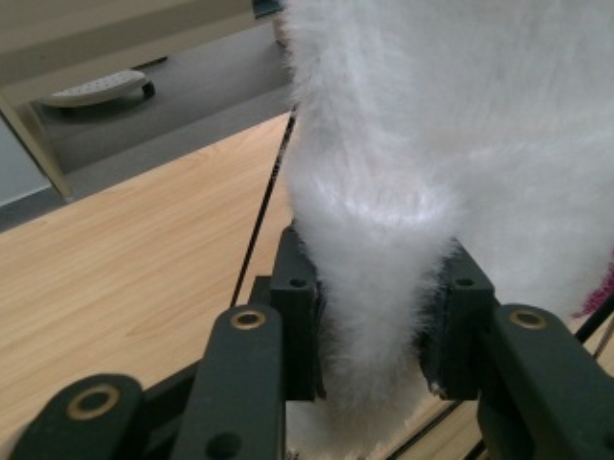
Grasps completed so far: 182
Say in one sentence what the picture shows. A black two-fingered gripper is closed around part of a fluffy white furry object above a light wood-grain surface.
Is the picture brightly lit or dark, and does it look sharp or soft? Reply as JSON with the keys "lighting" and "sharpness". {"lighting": "bright", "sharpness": "slightly soft"}
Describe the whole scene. A black gripper in the foreground pinches a piece of white fluffy material, and more of the material fills the upper right. Below it is a light wood-grain surface with dark lines running across it. A grey floor and some pale furniture can be seen at the upper left.
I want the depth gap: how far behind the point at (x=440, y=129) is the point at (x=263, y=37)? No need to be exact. ~198 centimetres
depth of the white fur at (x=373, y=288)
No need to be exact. ~8 centimetres
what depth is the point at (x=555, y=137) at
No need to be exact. ~9 centimetres
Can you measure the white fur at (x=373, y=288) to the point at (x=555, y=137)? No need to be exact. ~6 centimetres
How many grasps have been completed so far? 182 grasps
